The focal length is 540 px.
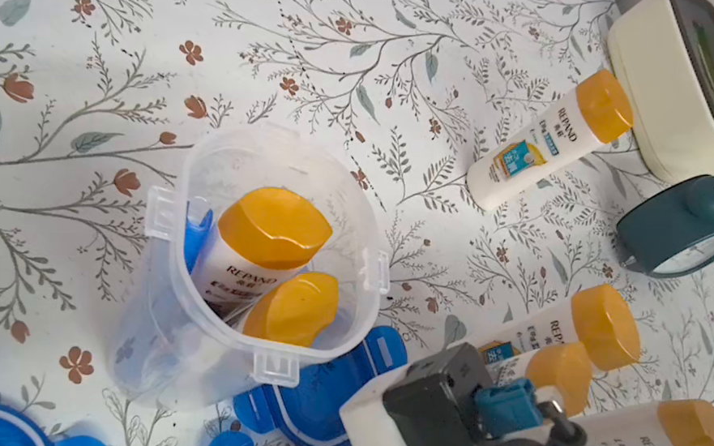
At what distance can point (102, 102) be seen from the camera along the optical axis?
1.032ft

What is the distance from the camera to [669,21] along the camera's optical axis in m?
0.68

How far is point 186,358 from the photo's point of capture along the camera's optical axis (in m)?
0.19

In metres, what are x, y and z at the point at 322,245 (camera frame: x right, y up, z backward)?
(-0.015, -0.009, -0.215)

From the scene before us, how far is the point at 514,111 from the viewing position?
0.56m

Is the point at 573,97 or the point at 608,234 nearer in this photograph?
the point at 573,97

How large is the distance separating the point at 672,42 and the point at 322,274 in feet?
1.98

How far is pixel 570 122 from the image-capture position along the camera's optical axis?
1.384 ft

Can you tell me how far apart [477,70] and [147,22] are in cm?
30.9

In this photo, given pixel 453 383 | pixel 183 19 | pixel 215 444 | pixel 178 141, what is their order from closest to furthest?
1. pixel 453 383
2. pixel 215 444
3. pixel 178 141
4. pixel 183 19

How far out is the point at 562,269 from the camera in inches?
20.30

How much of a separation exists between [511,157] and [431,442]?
0.31 metres

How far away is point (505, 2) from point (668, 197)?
0.785 feet

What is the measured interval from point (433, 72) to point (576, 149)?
0.470ft

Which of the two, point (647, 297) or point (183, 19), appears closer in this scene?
point (183, 19)

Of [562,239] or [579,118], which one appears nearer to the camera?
[579,118]

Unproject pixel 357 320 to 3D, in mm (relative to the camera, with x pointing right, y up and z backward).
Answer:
(-1, -33, -193)

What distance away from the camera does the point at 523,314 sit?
1.512 feet

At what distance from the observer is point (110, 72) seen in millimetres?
326

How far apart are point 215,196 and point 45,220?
12.5 centimetres

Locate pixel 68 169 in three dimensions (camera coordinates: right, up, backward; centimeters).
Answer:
(-15.9, 2.8, -28.6)

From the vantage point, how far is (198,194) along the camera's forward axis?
0.19m

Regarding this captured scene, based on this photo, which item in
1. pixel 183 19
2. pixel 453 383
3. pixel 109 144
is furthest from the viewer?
pixel 183 19
